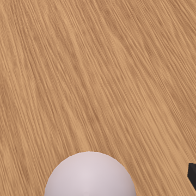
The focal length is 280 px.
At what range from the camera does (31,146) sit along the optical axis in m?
0.258

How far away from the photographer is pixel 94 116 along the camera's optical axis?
267 millimetres

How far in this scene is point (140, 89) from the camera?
27.5 cm

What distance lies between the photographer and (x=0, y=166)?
0.252 metres

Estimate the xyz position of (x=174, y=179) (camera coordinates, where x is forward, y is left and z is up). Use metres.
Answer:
(0.242, -0.064, -0.068)

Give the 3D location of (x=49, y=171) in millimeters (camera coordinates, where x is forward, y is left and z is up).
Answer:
(249, 42, -64)

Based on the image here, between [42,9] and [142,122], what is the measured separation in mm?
171

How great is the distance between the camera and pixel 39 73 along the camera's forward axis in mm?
287

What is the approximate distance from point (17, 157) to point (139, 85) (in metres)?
0.133

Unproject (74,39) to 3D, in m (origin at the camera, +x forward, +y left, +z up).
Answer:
(0.301, 0.025, 0.062)

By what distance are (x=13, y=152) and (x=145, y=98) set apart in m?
0.132

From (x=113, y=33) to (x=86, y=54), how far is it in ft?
0.122

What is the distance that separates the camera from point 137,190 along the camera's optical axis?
23.9 cm

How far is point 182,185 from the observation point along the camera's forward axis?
240 mm

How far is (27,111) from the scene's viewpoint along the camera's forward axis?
272 millimetres

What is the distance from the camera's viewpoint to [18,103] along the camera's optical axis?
0.275 metres
